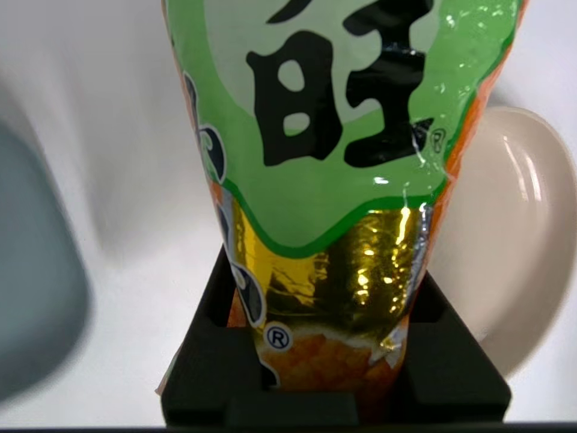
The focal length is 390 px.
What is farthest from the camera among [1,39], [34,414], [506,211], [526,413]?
[526,413]

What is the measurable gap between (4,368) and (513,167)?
0.36m

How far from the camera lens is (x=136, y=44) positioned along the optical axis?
188mm

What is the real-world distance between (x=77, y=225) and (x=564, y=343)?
1.497 feet

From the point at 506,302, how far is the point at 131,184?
1.027 feet

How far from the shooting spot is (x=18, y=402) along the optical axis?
0.609ft

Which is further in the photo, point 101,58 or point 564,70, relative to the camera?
point 564,70

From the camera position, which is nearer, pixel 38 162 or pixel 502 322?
pixel 38 162

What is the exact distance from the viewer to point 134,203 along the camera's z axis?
0.20 metres

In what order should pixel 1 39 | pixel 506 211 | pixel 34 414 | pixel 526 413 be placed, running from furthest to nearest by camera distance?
pixel 526 413, pixel 506 211, pixel 34 414, pixel 1 39

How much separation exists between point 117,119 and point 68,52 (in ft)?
0.12

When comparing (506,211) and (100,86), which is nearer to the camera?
(100,86)

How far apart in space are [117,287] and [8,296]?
0.05 metres

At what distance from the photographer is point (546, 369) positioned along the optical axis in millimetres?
390

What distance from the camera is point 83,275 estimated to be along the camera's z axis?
19.1 cm

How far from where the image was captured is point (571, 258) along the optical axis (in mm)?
323

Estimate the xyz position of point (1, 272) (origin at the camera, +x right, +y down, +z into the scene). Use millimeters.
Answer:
(-130, 25, 172)

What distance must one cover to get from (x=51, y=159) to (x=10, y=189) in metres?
0.02

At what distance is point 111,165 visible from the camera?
190 mm

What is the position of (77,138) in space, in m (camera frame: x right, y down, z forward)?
(-0.100, -0.037, 0.182)

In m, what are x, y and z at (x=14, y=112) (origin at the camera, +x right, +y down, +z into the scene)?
(-0.121, -0.046, 0.169)

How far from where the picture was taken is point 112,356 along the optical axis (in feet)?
0.67

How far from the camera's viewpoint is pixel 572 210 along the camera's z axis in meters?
0.32
